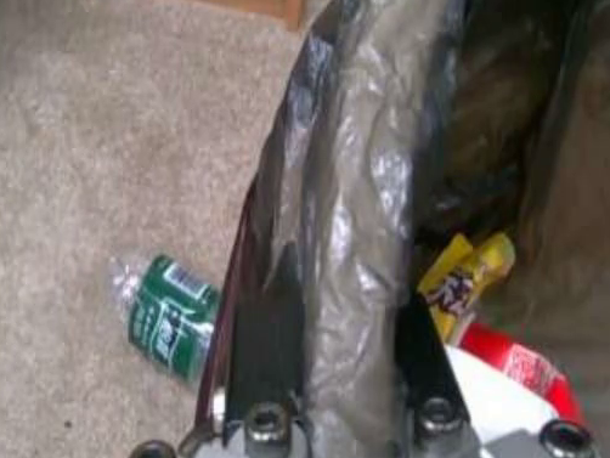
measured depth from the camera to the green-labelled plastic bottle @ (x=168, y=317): 17.2 inches
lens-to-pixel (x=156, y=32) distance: 26.0 inches
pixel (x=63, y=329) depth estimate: 18.2 inches
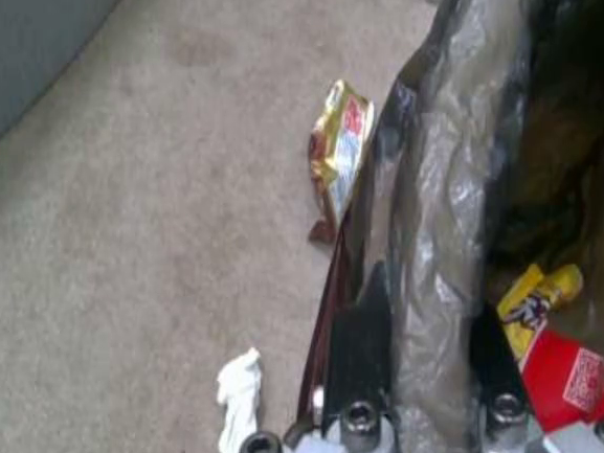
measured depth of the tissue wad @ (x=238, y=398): 18.7 inches
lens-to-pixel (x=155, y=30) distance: 31.2 inches
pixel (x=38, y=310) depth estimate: 21.0 inches
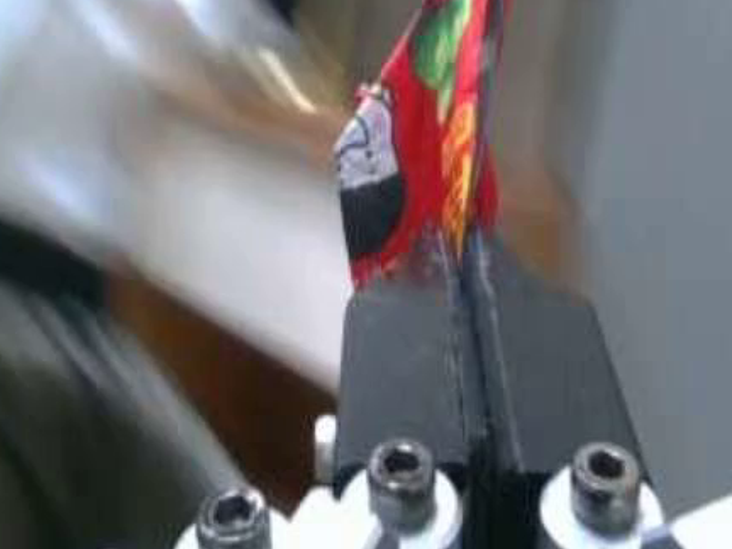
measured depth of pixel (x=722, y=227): 23.9 inches
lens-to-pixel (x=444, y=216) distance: 5.3 inches
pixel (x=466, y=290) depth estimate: 4.9 inches
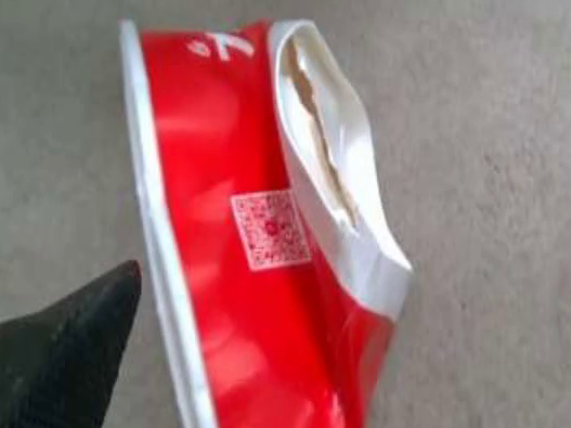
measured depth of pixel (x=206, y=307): 7.7 inches
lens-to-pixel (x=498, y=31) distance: 11.7 inches
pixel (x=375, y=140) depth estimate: 9.9 inches
